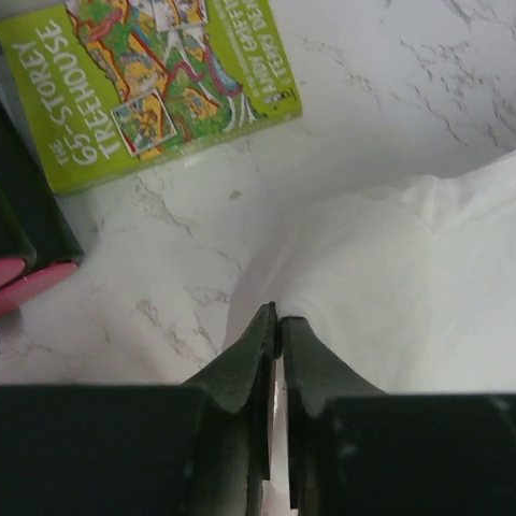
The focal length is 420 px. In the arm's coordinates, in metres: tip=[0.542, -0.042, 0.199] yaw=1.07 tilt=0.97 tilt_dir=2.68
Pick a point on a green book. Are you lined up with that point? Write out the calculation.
Green book: at (134, 85)
Going straight down, the gripper lands at: (295, 303)
Error right in the image ≈ -0.116 m
Error up in the image ≈ 0.161 m
Image right, in the arm's axes = (cos(yaw), sin(yaw)) = (cos(1.07), sin(1.07)) = (0.480, 0.877)
Image up, in the arm's axes = (-sin(yaw), cos(yaw)) = (-0.877, 0.480)
Move = error right × image right + error up × image up = -0.116 × (0.480, 0.877) + 0.161 × (-0.877, 0.480) = (-0.197, -0.024) m
Goal = tip + move = (0.542, -0.042) + (-0.197, -0.024) = (0.345, -0.066) m
Distance to move = √((-0.197)² + (-0.024)²) = 0.198 m
Lined up (within 0.02 m)? 0.198 ≥ 0.02, so no
